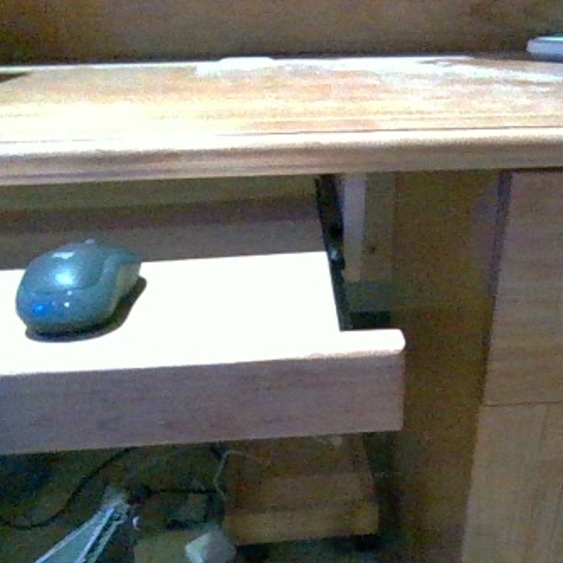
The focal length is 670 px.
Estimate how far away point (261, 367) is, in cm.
31.1
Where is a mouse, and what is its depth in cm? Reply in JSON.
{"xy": [74, 286], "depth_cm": 35.2}
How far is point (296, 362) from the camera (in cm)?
31.2
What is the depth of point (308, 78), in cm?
70.8
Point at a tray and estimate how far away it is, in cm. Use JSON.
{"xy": [178, 365], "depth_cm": 31.0}
